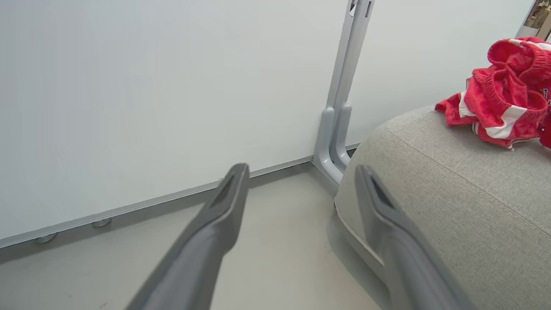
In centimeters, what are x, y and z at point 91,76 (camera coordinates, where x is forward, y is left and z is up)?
(39.9, 26.8, 11.4)

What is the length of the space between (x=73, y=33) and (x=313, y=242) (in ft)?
1.849

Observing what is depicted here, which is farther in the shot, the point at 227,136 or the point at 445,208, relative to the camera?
the point at 227,136

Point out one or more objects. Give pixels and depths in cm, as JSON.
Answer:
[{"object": "grey partition post", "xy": [340, 90], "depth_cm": 68.5}, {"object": "white wall", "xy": [109, 79], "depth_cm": 41.3}]

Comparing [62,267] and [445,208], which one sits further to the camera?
[62,267]

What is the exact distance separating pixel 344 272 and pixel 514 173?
0.361 metres

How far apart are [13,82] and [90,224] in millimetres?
342

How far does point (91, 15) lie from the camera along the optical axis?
360 mm

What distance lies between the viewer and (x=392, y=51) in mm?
700

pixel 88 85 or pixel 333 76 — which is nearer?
pixel 88 85

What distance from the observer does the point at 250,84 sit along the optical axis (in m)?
0.543

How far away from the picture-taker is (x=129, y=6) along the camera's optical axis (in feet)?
1.233

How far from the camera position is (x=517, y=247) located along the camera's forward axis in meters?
0.286

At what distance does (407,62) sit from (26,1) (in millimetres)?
813

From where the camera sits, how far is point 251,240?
594 mm

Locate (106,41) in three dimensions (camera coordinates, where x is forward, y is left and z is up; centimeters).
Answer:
(38.5, 23.8, 16.0)

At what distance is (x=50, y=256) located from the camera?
0.516 metres

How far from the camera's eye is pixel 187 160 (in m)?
0.565
